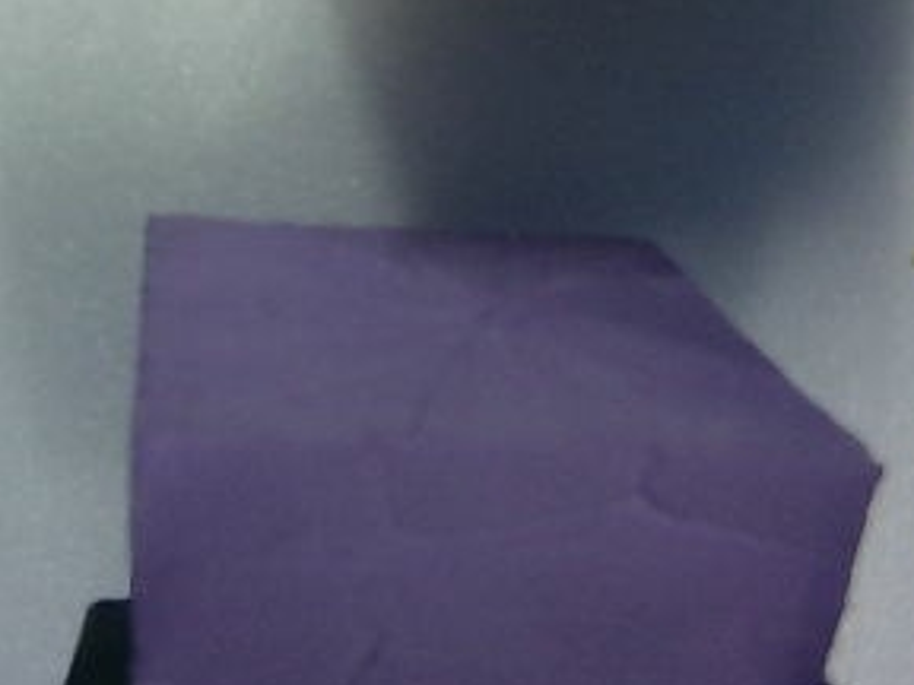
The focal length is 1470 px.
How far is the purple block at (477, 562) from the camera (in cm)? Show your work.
True span ≈ 5.9 cm
Edges: (131, 562), (852, 562)
Apparent span = 852 − 131 = 721 px
Distance from the camera = focal length × true span ÷ apparent span = 1470 × 5.9 ÷ 721 = 12.0 cm
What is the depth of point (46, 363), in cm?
18.5
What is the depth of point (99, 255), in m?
0.182
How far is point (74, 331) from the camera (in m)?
0.185
